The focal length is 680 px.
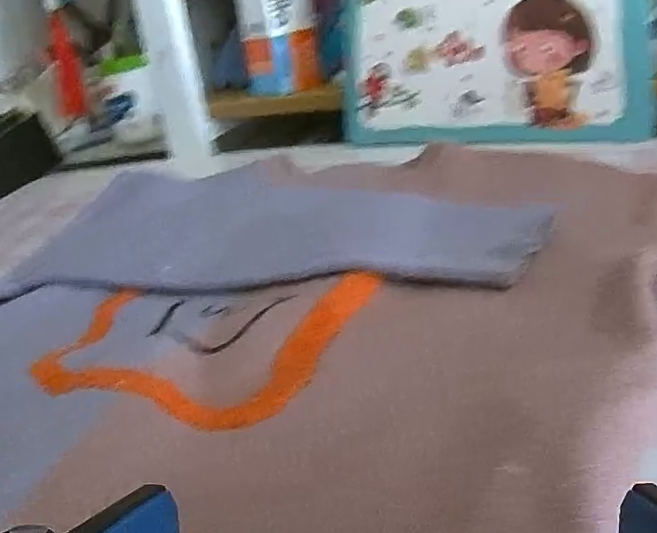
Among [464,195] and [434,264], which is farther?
[464,195]

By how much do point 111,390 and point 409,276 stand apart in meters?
0.132

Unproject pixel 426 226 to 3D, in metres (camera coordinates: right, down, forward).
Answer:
(0.048, -0.020, 0.339)

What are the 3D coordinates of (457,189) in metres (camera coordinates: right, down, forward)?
(0.073, -0.044, 0.389)

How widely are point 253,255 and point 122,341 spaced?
8.7cm

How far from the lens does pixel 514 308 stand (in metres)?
0.261

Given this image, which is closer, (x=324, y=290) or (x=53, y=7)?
(x=324, y=290)

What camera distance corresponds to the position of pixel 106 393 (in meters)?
0.243

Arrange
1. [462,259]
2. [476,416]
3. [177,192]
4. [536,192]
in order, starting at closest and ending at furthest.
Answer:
[476,416]
[462,259]
[536,192]
[177,192]

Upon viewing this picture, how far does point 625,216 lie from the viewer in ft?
1.091

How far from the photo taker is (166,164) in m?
0.642

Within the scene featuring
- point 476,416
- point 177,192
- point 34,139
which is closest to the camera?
point 476,416

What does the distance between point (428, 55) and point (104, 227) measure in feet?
0.913

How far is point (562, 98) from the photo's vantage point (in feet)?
1.596

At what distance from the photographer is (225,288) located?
0.330m

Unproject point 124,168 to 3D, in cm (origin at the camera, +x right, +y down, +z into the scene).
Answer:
(-20.4, -10.0, 67.3)

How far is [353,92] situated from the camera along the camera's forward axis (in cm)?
55.7

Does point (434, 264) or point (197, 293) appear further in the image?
point (197, 293)

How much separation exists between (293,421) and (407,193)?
0.211m

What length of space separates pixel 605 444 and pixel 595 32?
15.17 inches

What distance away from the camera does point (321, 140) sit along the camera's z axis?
668 mm

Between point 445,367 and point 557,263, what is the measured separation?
0.294 ft

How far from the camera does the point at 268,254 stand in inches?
13.87
